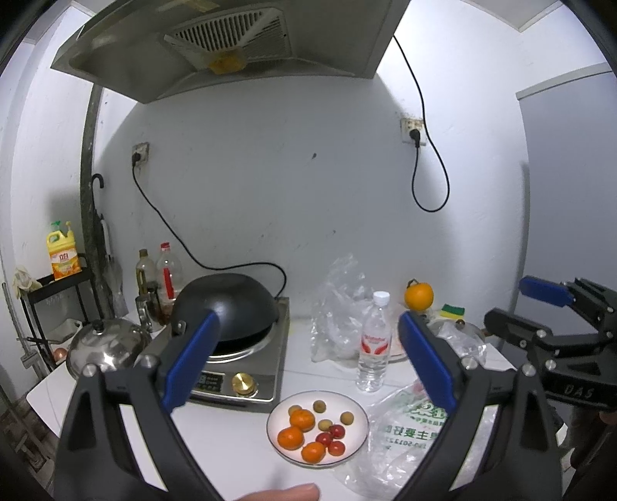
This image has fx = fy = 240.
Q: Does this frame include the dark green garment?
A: No.
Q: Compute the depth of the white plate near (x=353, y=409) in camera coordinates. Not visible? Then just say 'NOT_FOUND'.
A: Approx. 365 mm.
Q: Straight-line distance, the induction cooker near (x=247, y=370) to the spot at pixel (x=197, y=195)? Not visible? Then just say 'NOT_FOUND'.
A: Approx. 587 mm.
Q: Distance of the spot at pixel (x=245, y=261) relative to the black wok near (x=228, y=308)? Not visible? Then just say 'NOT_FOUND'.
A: Approx. 273 mm.
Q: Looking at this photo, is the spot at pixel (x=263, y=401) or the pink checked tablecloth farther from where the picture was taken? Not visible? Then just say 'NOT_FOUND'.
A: NOT_FOUND
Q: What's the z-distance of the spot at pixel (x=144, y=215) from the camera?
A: Approx. 752 mm.
